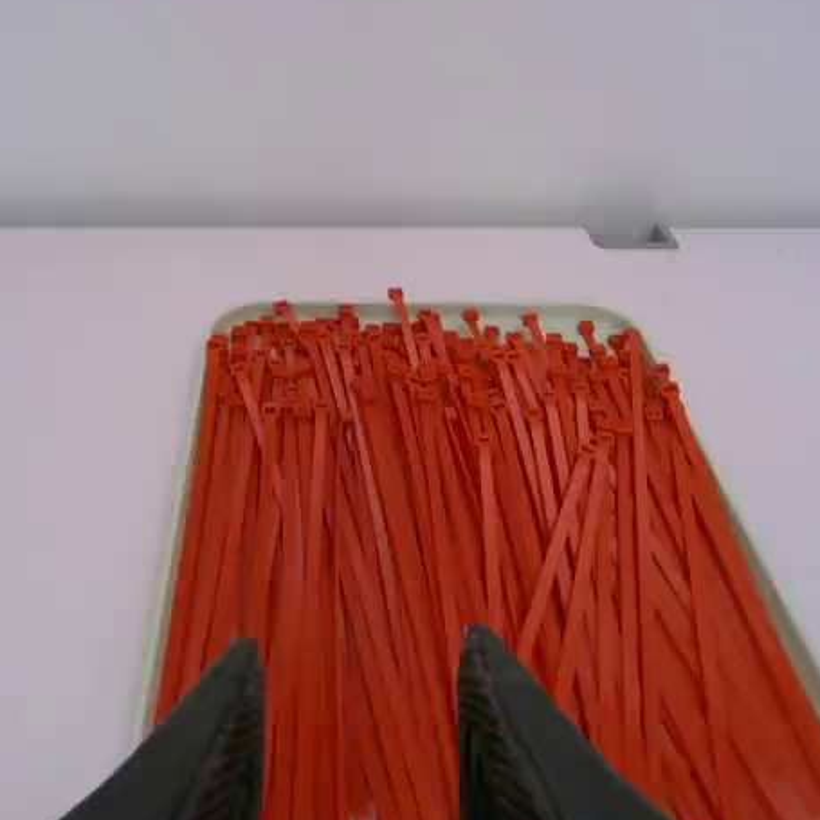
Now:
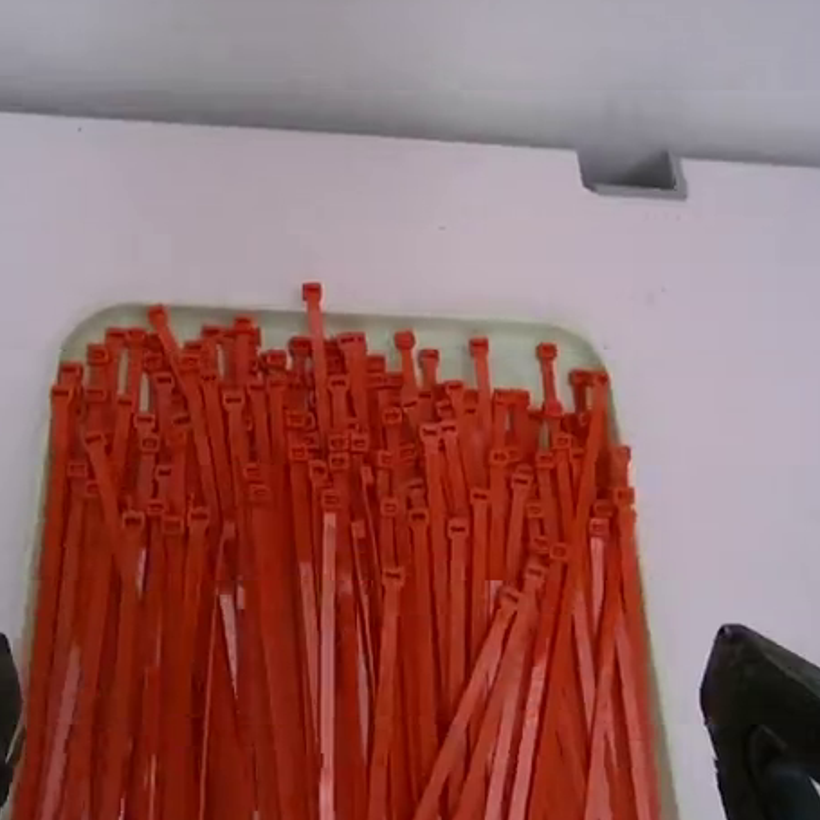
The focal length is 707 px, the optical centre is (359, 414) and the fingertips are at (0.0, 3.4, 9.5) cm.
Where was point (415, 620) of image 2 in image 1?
[507, 472]
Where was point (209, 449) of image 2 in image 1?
[327, 375]
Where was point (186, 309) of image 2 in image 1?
[301, 306]
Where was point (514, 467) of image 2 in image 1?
[572, 381]
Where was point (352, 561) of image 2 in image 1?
[447, 434]
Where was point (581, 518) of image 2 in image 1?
[637, 409]
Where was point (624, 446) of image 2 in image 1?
[662, 366]
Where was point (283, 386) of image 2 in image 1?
[381, 340]
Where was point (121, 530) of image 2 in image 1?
[261, 417]
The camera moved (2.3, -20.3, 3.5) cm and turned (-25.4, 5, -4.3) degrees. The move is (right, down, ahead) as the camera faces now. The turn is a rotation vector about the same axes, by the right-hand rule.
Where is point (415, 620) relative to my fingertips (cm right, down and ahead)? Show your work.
Same point in image 1: (507, 472)
Lens distortion: small
Corrected for the turn = (507, 472) rotated by (25.4, -5, 4.3) degrees = (457, 158)
Shift in y = 158 - 620 = -462 px
Pixels from centre = 158 - 414 = -256 px
Depth = (focal length * move down - pixels from centre * move ahead) / shift = (707 * (-20.3) - (-256) * 3.5) / (-462) = (-14352.1 - (-896)) / (-462) = -13456.1 / (-462) = 29.1 cm
Right of the camera = (x - centre x) * depth / focal length = (415 - 359) * 29.1 / 707 = 2.3 cm
Down from the camera = (y - centre y) * depth / focal length = (620 - 414) * 29.1 / 707 = 8.5 cm
From the fingertips = (right, down, depth) - fingertips = (2.3, 8.5, 29.1) - (0.0, 3.4, 9.5) = (2.3, 5.1, 19.6) cm
Between the fingers? no
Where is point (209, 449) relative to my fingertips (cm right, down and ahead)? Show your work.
Same point in image 1: (327, 375)
Lens distortion: small
Corrected for the turn = (327, 375) rotated by (25.4, -5, 4.3) degrees = (272, 22)
Shift in y = 22 - 449 = -427 px
Pixels from centre = 22 - 414 = -392 px
Depth = (focal length * move down - pixels from centre * move ahead) / shift = (707 * (-20.3) - (-392) * 3.5) / (-427) = (-14352.1 - (-1372)) / (-427) = -12980.1 / (-427) = 30.4 cm
Right of the camera = (x - centre x) * depth / focal length = (209 - 359) * 30.4 / 707 = -6.4 cm
Down from the camera = (y - centre y) * depth / focal length = (449 - 414) * 30.4 / 707 = 1.5 cm
From the fingertips = (right, down, depth) - fingertips = (-6.4, 1.5, 30.4) - (0.0, 3.4, 9.5) = (-6.4, -1.9, 20.9) cm
Between the fingers? no
